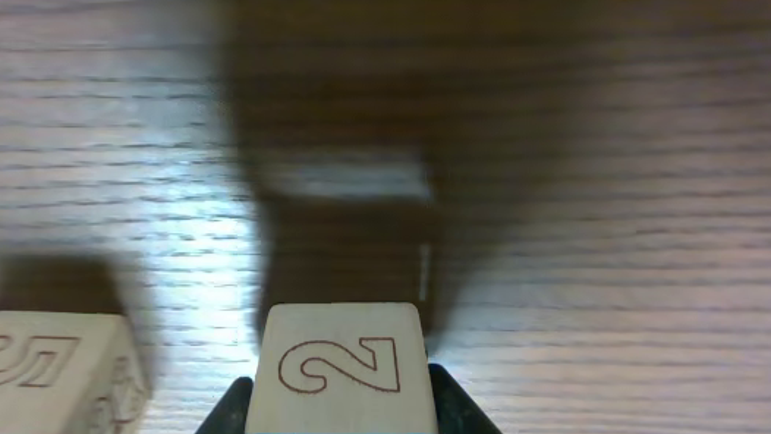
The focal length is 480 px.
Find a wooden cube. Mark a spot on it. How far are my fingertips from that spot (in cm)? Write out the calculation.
Where the fingertips would meet: at (325, 411), depth ≈ 9.5 cm
Wooden cube: at (342, 430), depth ≈ 7.2 cm
Ahead = object depth - fingertip depth = 7.2 - 9.5 = -2.3 cm
Right of the fingertips ≈ 0.3 cm
Down from the fingertips ≈ -0.6 cm
Total distance = sqrt(ahead^2 + right^2 + down^2) = sqrt((-2.3)^2 + 0.3^2 + (-0.6)^2) = 2.4 cm
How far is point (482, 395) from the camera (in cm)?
10.8
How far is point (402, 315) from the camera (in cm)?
9.1
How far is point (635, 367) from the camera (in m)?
0.10
